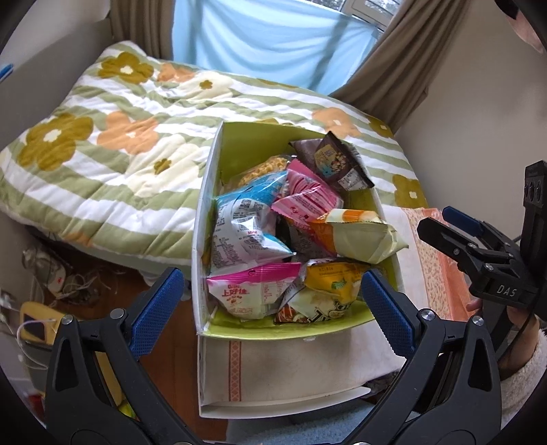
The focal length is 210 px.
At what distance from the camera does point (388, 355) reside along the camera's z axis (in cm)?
30.0

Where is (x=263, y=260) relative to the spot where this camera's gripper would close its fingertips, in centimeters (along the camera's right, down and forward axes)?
(-1.1, 2.2, 10.6)

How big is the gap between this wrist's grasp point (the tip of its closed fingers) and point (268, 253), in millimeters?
105

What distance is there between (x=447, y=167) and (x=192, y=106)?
4.736ft

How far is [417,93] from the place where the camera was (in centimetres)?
112.1

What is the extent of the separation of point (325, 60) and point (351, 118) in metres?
0.52

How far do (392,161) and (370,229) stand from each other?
103.4 centimetres

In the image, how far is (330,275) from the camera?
0.23 metres

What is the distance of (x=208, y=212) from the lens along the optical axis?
267 millimetres

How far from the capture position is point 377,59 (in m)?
1.02

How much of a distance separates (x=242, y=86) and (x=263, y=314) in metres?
1.12

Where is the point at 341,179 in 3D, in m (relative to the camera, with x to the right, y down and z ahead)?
(0.111, -0.050, 0.326)

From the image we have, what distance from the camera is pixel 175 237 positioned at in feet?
1.68

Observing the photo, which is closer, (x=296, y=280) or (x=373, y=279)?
(x=373, y=279)

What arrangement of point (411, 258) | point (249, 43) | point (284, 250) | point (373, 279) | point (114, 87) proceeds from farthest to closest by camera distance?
point (249, 43) → point (114, 87) → point (411, 258) → point (284, 250) → point (373, 279)

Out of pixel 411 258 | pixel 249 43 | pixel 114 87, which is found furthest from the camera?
pixel 249 43

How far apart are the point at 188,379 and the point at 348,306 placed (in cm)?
88.6

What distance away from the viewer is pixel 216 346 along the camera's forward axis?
25.9 centimetres

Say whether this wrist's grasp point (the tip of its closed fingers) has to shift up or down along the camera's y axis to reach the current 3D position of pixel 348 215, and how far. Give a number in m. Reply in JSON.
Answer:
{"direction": "up", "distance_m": 0.029}

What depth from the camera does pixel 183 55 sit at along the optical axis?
100.8cm

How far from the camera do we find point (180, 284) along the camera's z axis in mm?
106

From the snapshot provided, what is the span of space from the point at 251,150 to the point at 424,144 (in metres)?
1.38

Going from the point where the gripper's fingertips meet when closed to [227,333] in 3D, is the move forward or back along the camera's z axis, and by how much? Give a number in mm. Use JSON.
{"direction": "forward", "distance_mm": 59}

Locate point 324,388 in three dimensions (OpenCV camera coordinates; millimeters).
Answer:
(86, 298, 252)

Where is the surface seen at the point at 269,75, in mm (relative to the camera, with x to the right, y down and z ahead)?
(-24, -913, 1220)

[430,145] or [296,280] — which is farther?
[430,145]

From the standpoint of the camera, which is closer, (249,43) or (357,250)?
(357,250)
